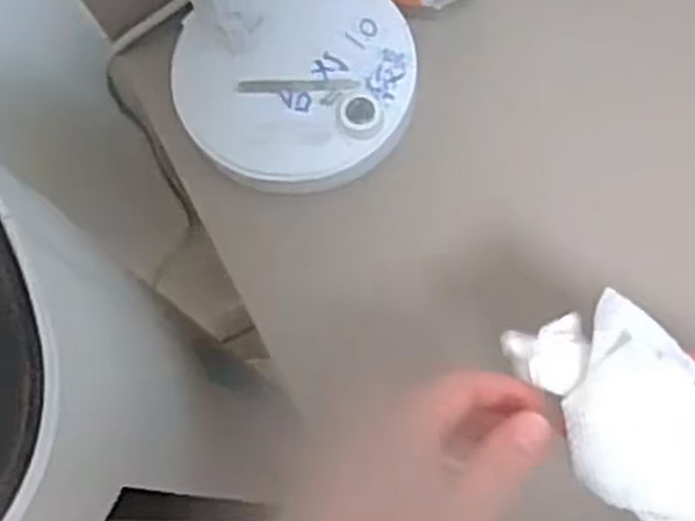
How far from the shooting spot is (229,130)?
0.558 m

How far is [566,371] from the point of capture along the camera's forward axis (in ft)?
1.255

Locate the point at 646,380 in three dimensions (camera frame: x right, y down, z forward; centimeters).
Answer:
(11.9, 4.8, 36.2)

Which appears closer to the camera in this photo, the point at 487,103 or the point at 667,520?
the point at 667,520

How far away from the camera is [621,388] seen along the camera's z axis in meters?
0.366

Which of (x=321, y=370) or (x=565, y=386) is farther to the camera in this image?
(x=321, y=370)

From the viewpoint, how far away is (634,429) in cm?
36.6

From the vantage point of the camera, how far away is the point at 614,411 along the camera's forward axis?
0.369 m

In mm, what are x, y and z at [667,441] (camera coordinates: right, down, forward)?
(127, 72, 361)

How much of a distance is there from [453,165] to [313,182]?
9.8cm

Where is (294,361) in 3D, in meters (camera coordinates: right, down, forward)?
(-0.033, 0.063, 0.594)

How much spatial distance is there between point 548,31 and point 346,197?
0.172m

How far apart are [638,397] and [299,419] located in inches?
10.87

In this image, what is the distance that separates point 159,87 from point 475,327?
0.243 meters

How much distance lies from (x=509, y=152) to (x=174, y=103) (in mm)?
212

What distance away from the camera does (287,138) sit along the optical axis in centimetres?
55.3

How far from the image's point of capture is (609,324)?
37.3cm

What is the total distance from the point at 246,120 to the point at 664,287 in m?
0.275

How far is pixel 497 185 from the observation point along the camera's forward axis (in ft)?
1.926

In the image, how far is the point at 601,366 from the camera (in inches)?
14.55

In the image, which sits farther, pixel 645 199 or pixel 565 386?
pixel 645 199
